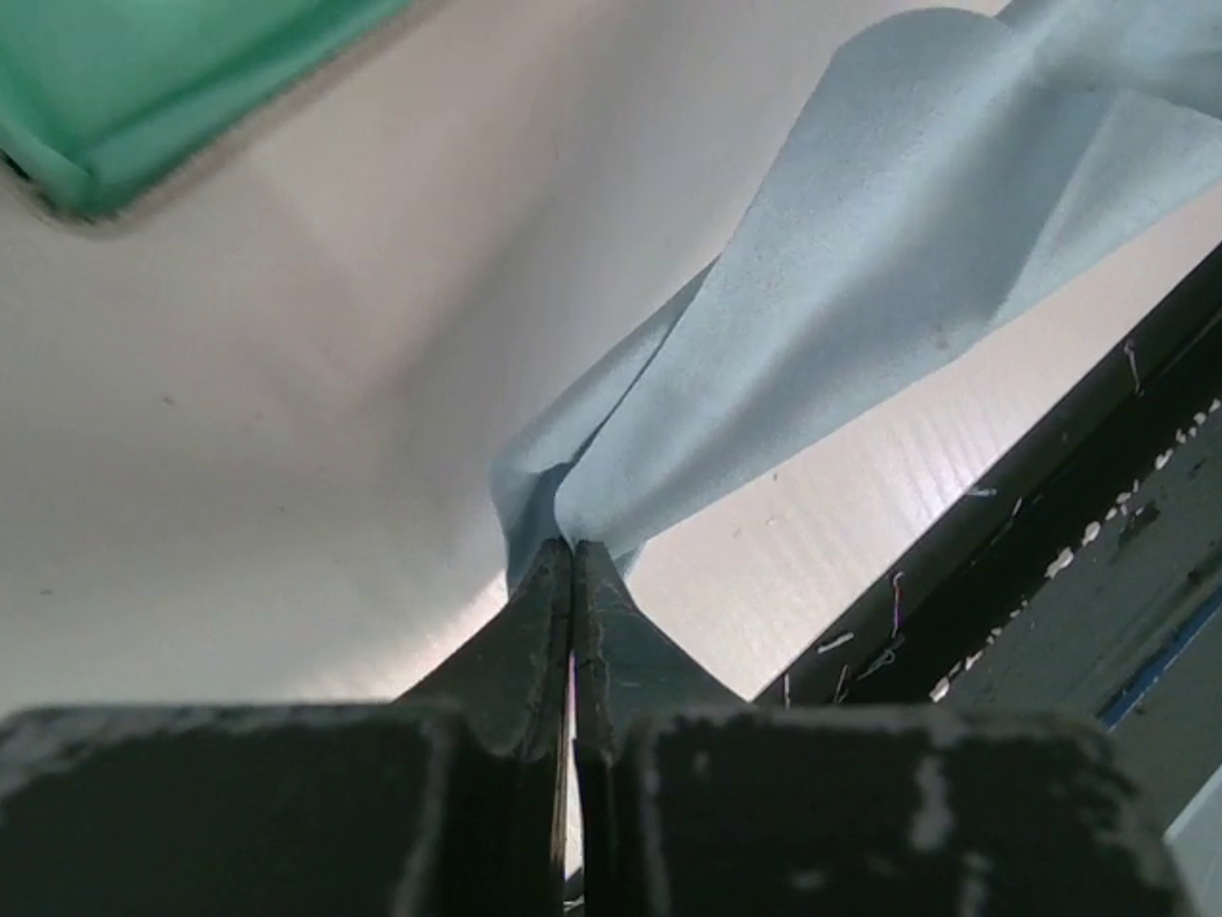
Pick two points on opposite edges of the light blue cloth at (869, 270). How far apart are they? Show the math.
True span ≈ 4.6 cm
Edges: (785, 147), (935, 368)
Apparent span = √((935 − 785)² + (368 − 147)²) = 267 px
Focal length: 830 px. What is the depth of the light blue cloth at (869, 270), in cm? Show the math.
Distance = focal length × true span ÷ apparent span = 830 × 4.6 ÷ 267 = 14.3 cm
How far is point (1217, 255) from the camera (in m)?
0.258
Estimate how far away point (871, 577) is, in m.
0.210
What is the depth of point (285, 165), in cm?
14.0
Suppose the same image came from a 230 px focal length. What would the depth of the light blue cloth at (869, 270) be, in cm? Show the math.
Distance = focal length × true span ÷ apparent span = 230 × 4.6 ÷ 267 = 4.0 cm
